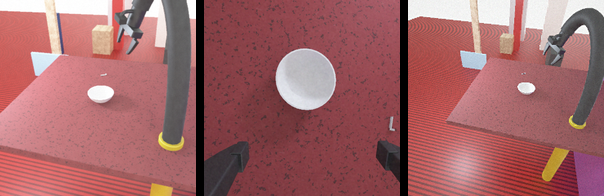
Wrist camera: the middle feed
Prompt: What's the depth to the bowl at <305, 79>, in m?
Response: 0.391 m

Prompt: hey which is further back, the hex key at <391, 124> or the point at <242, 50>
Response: the hex key at <391, 124>

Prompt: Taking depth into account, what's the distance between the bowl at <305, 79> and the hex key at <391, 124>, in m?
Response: 0.236 m

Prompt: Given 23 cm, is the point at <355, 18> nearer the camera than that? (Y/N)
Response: N

